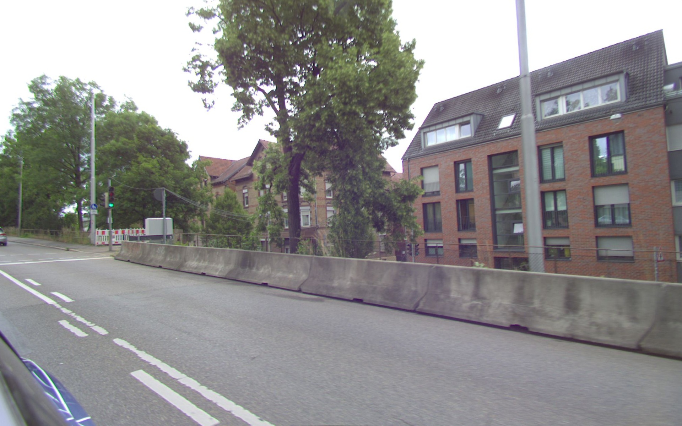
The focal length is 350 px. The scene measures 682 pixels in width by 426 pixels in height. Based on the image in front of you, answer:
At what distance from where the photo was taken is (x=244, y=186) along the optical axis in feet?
154

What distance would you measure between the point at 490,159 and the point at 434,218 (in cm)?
590

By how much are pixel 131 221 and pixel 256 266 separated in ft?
75.6

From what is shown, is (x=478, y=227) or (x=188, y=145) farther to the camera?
(x=188, y=145)

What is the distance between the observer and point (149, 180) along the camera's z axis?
26.5 meters

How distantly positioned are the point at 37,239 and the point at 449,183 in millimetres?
47422

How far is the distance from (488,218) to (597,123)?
26.0 feet

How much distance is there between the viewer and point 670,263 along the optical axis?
1750cm

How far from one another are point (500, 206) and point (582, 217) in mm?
5591

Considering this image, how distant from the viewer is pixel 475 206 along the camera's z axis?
81.1ft

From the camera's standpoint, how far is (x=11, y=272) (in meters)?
14.2

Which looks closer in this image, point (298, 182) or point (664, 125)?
point (298, 182)

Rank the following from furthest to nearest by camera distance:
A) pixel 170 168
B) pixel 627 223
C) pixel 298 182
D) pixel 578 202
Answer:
1. pixel 170 168
2. pixel 578 202
3. pixel 627 223
4. pixel 298 182

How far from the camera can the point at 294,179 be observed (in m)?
13.7

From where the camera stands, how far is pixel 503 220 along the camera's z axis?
25362mm

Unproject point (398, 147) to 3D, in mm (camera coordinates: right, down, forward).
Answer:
(2798, -2793, 15859)

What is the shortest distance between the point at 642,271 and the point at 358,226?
16182 mm

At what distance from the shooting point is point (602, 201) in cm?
1972

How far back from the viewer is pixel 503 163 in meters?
26.0

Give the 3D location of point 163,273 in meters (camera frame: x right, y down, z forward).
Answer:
(-6.09, 2.10, 12.52)

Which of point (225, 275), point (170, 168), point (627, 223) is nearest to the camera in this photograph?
point (225, 275)

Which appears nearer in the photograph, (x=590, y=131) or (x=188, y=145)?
(x=590, y=131)

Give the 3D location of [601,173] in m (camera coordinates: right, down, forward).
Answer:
(14.77, -2.09, 19.68)
